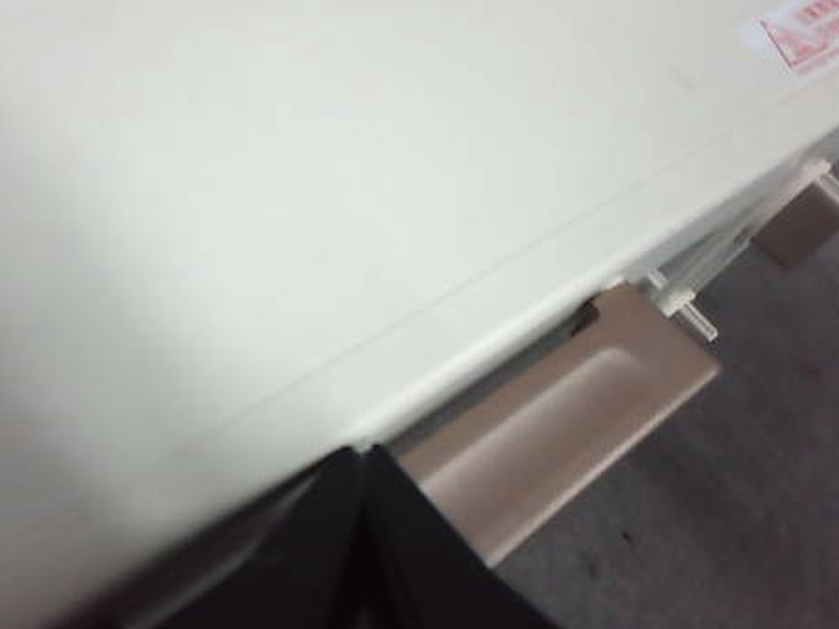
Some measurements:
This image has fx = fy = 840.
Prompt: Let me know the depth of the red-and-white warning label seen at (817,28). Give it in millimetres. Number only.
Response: 211

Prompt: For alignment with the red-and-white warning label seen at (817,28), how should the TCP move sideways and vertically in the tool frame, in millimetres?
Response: right by 113, then up by 53

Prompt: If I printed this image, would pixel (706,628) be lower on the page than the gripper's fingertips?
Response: yes

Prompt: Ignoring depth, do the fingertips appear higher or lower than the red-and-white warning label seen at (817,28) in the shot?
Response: lower

